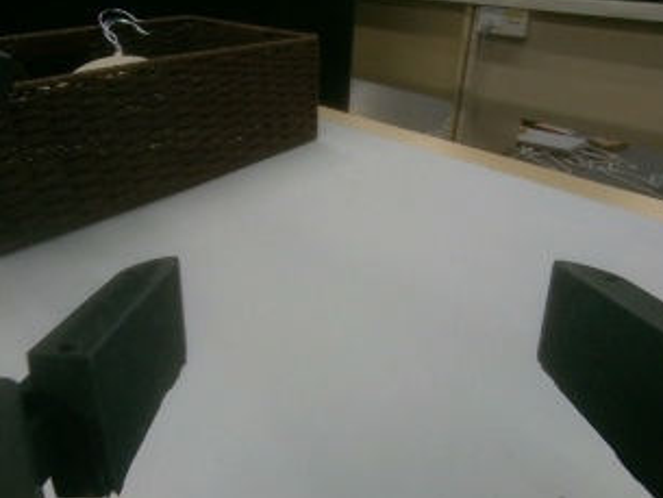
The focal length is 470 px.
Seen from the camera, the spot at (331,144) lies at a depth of 56.9 centimetres.
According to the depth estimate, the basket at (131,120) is 40.3 centimetres from the camera.
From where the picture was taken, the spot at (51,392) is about 6.3 centimetres away.
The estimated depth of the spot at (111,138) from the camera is 39.5 centimetres.
